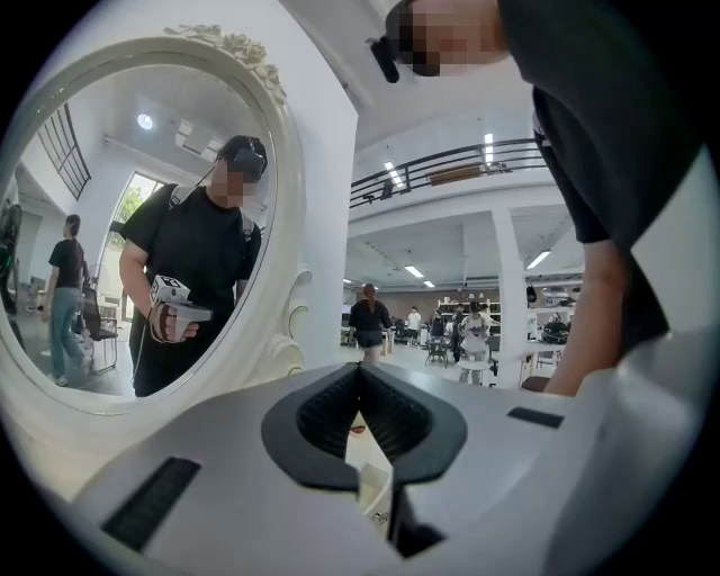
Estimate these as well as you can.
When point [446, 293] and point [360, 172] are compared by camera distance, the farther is point [446, 293].
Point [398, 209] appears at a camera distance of 2.6 m.
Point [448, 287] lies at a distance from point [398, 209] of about 3.6 m.
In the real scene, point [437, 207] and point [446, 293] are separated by 3.2 m, point to point.
